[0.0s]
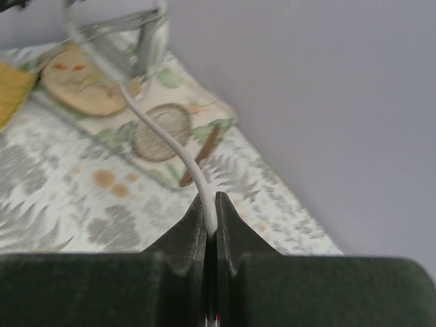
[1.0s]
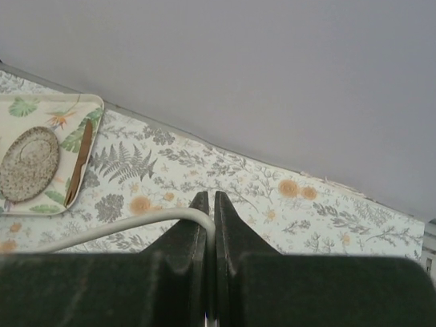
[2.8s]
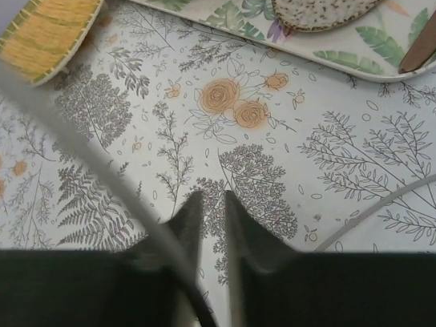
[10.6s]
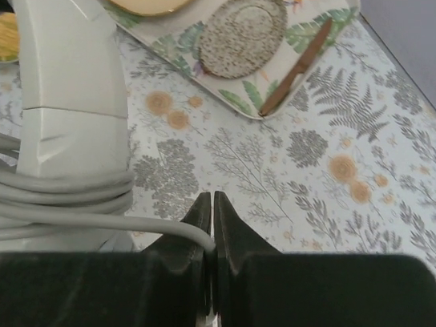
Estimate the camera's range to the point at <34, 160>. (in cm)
10 cm.
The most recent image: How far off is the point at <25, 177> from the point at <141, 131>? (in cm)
37 cm.
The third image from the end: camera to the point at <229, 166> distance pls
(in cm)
66 cm.
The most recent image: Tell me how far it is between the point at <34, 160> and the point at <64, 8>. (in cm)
5 cm.
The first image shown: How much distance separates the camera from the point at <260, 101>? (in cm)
78 cm.
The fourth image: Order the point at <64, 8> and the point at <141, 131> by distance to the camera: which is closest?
The point at <64, 8>.
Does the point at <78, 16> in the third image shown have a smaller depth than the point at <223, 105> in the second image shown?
Yes.
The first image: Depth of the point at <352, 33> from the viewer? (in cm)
58 cm.
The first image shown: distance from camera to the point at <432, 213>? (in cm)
59 cm.
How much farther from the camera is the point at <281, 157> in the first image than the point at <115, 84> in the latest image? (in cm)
68 cm.
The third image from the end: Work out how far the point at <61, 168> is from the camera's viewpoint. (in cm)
65 cm.
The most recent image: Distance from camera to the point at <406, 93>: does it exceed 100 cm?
No.
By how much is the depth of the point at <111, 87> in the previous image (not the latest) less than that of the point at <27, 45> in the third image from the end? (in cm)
38 cm.
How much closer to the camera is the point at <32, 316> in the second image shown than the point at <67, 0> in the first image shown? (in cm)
50 cm.
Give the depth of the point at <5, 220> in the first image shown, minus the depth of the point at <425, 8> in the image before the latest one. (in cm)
26 cm.
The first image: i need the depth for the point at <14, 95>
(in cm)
61 cm.
